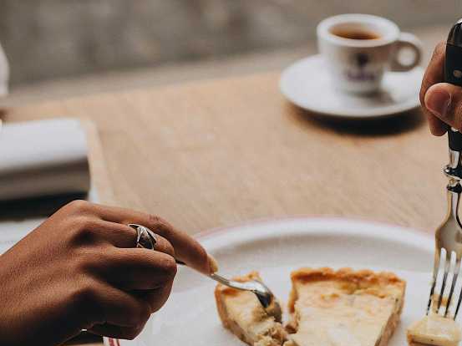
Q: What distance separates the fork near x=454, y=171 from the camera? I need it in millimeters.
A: Around 673 mm.
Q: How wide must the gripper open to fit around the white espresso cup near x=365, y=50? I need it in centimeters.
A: Around 6.9 cm, I'd say.
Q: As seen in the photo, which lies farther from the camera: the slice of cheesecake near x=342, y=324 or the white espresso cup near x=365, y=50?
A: The white espresso cup is farther.
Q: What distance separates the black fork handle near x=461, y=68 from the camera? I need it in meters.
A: The camera is 0.659 m from the black fork handle near x=461, y=68.
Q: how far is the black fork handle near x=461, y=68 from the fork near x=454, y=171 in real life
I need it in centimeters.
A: Around 6.0 cm.
